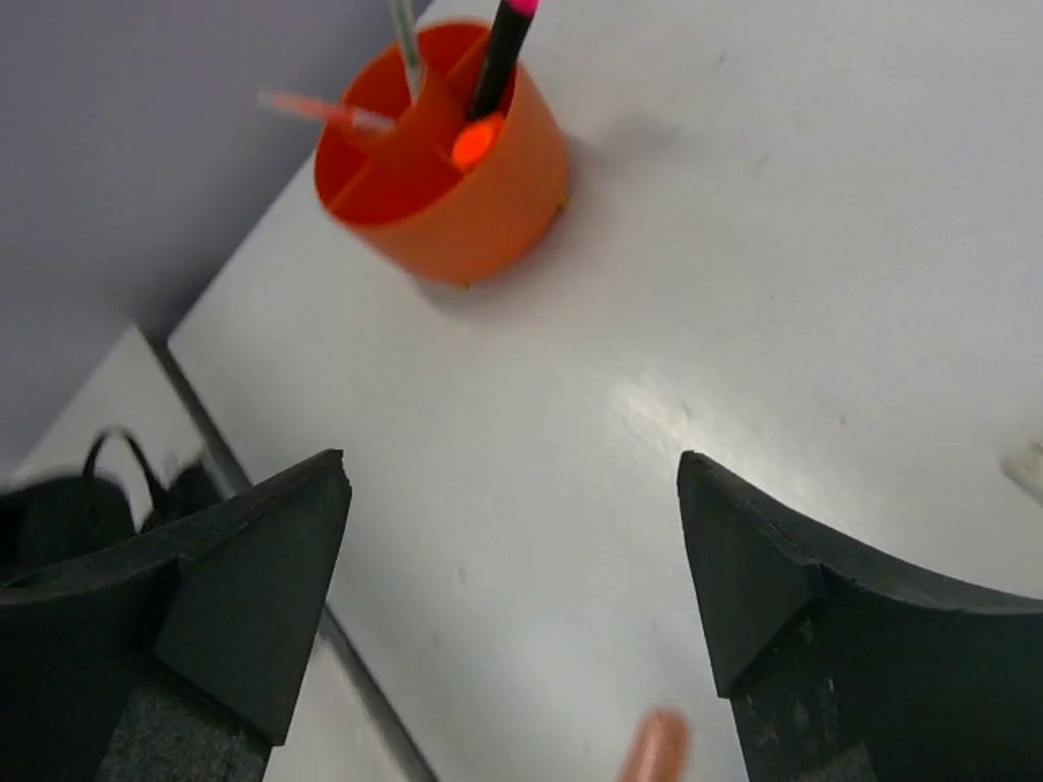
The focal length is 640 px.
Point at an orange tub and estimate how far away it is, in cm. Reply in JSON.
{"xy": [450, 227], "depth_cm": 36.2}
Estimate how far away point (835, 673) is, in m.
0.070
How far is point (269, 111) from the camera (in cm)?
57.7
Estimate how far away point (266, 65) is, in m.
0.555
